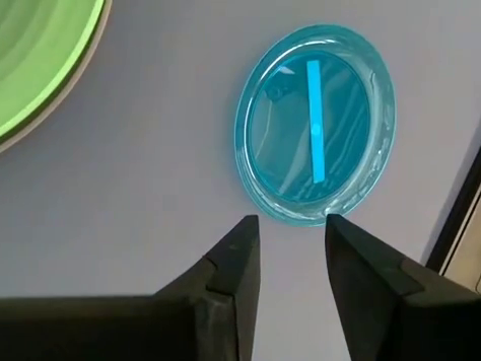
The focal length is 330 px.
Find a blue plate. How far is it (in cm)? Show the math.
Pixel: (346, 122)
Edge pixels: (315, 25), (315, 224)
Span in pixels = 224 − 25 = 199 px
Actual span ≈ 15.7 cm
Depth = focal length × actual span / span in pixels = 330 × 15.7 / 199 = 26.0 cm
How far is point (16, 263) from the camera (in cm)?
18.8
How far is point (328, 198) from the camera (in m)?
0.288
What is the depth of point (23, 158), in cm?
17.8
